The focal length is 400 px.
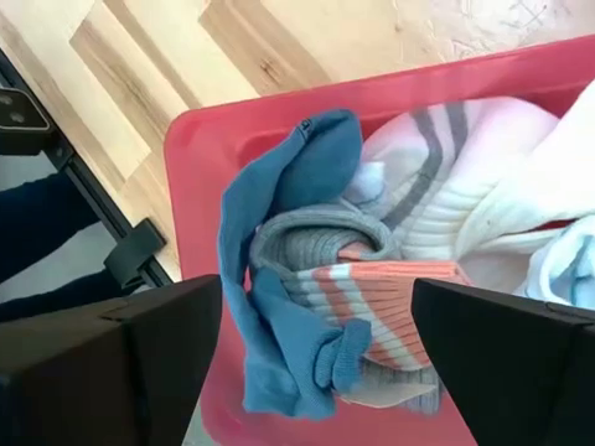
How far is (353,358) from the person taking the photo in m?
0.155

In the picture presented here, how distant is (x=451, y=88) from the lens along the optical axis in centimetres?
21.0

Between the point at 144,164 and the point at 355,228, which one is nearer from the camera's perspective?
the point at 355,228

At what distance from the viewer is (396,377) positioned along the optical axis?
0.643 ft

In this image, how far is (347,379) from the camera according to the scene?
15.3cm

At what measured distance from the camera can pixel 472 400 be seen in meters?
0.086

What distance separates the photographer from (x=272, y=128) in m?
0.254

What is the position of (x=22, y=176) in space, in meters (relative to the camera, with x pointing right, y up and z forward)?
(-1.006, 0.171, 1.423)

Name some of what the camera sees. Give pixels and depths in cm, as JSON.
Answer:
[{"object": "red tray", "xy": [254, 124], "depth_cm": 24.8}, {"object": "blue cloth", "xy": [277, 288], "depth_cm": 19.0}]

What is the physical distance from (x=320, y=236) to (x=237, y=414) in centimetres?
11.2

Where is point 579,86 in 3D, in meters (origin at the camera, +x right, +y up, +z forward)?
(0.137, 0.066, 0.200)

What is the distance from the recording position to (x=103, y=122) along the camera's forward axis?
0.994 feet

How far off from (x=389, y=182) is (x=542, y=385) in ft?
0.505

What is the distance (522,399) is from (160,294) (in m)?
0.071

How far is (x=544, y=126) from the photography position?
6.82 inches

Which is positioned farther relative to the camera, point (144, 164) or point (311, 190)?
point (144, 164)

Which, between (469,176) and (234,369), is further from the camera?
(234,369)

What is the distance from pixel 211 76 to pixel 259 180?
0.118 metres
